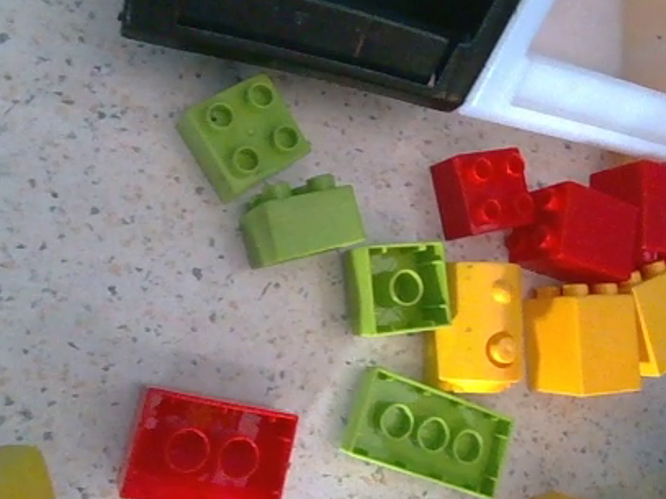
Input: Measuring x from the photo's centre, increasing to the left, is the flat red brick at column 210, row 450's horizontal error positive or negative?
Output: positive
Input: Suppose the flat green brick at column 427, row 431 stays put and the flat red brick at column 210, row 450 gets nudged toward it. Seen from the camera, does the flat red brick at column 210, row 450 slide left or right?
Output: right
